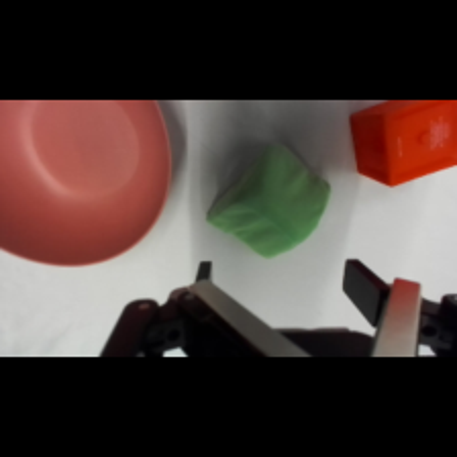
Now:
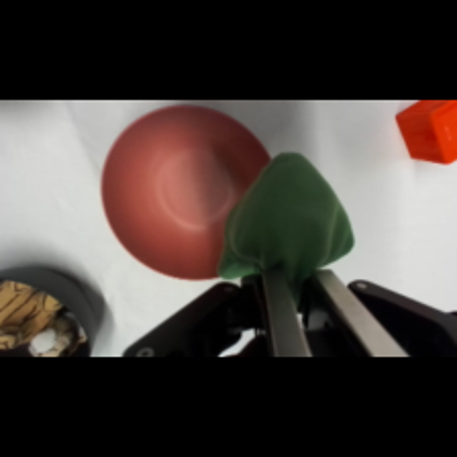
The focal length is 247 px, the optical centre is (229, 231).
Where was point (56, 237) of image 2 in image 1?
out of view
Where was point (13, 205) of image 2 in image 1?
out of view
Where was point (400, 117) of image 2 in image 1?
[354, 118]
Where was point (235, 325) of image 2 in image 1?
on the gripper
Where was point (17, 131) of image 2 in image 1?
out of view
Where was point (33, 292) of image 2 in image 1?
out of view
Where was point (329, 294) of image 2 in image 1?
on the gripper
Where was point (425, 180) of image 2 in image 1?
[369, 205]
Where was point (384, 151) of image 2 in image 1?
[330, 158]
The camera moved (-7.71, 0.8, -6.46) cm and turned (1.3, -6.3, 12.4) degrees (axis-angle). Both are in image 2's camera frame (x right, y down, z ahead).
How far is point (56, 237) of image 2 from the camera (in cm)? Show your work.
Same point in image 1: out of view, so can't triangulate
Depth by eye ≈ 31.5 cm
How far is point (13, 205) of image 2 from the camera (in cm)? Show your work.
Same point in image 1: out of view, so can't triangulate
Depth by eye ≈ 29.9 cm
